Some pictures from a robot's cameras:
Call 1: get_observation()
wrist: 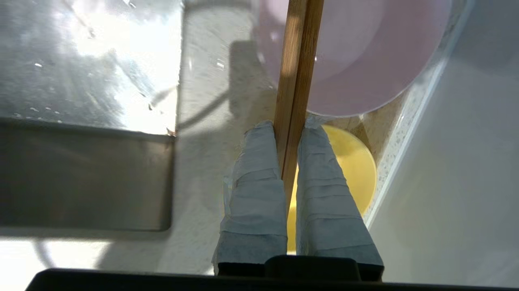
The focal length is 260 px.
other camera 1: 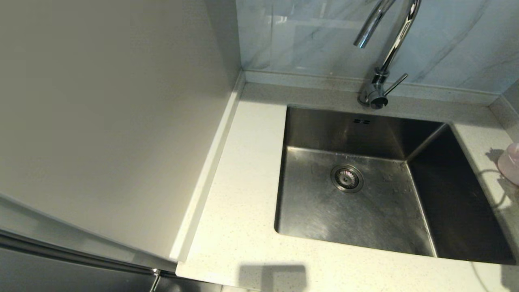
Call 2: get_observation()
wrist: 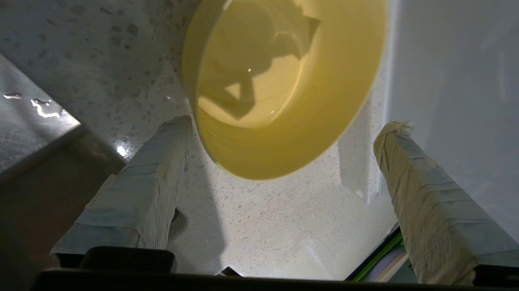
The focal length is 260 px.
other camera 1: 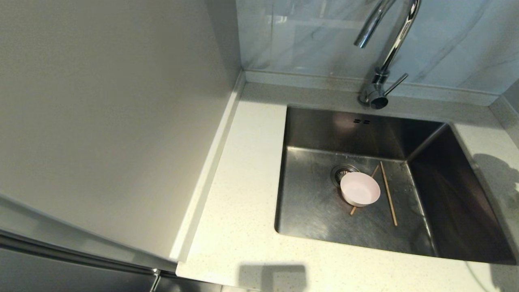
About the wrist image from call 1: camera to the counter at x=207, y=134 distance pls approximately 22.1 centimetres
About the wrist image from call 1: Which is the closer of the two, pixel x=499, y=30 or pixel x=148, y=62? pixel x=499, y=30
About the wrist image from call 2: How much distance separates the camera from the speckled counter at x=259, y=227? approximately 27.9 centimetres
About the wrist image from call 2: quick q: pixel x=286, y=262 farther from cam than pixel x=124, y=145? yes
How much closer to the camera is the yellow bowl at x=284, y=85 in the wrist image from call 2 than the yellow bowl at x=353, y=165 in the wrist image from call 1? 3.6 centimetres
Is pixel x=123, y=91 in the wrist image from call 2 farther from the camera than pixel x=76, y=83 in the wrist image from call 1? no
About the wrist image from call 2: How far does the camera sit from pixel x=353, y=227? approximately 43.8 centimetres
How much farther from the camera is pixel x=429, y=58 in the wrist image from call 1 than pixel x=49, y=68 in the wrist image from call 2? 6.9 centimetres
